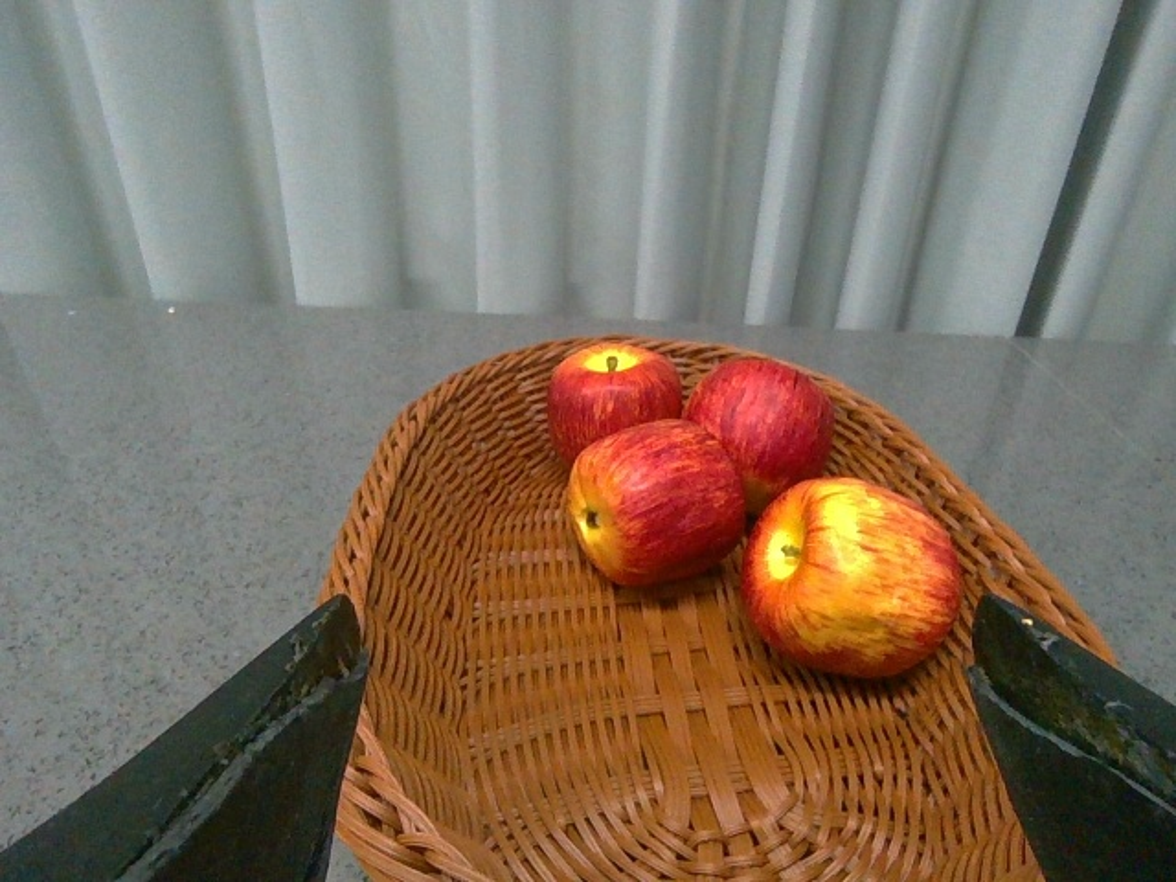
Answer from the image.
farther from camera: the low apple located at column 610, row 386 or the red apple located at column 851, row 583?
When the low apple located at column 610, row 386 and the red apple located at column 851, row 583 are compared by camera distance, the farther is the low apple.
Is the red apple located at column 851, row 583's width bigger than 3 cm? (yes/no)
Yes
